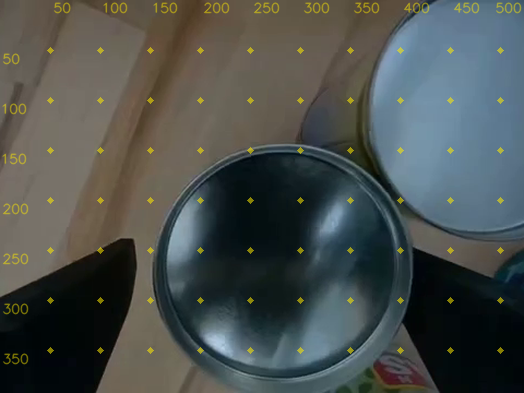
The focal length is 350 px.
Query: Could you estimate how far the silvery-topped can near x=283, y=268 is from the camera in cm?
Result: I'd estimate 8.7 centimetres.
